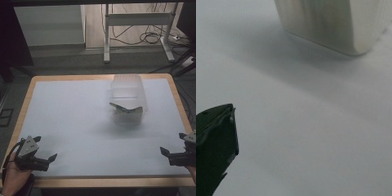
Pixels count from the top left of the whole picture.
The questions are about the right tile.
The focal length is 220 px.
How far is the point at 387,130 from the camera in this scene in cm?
19.9

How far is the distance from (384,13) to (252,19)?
0.632 ft

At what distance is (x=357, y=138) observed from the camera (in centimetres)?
20.0

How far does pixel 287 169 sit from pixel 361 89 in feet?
0.370

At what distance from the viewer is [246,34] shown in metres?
0.321

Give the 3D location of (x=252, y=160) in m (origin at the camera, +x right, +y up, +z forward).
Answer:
(-0.036, -0.055, 0.202)

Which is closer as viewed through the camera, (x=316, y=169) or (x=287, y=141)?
(x=316, y=169)

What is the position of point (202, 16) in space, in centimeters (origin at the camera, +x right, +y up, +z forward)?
(-13.7, 12.4, 36.2)

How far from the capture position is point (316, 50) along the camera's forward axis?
0.281 meters

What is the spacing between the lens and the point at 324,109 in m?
0.225

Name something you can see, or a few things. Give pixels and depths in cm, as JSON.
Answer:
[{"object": "container", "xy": [342, 9], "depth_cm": 21.7}]

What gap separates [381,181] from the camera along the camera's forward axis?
173 millimetres

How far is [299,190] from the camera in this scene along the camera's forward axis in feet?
0.590

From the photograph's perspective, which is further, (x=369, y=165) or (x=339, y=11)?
(x=339, y=11)

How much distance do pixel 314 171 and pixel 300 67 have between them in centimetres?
12.8

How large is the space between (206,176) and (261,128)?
0.497ft

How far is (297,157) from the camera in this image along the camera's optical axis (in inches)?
7.77

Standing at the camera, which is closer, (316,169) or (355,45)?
(316,169)
